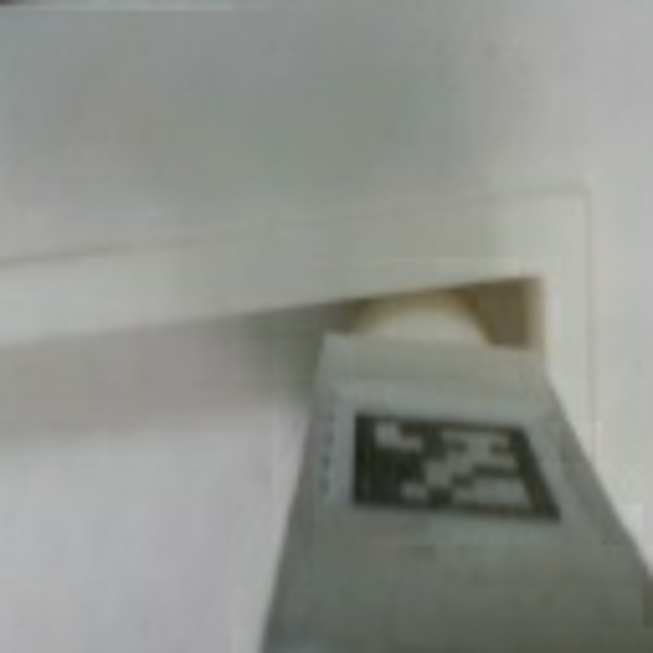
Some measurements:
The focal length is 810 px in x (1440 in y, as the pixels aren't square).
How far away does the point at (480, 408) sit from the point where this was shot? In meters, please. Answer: about 0.096 m
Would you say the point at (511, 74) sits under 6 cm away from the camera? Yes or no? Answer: no
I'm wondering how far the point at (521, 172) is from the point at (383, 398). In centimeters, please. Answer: about 3.0 cm
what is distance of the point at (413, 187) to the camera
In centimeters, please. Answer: about 11.3 cm
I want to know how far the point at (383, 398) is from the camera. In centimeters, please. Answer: about 9.7 cm
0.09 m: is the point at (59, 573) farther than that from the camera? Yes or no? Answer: yes
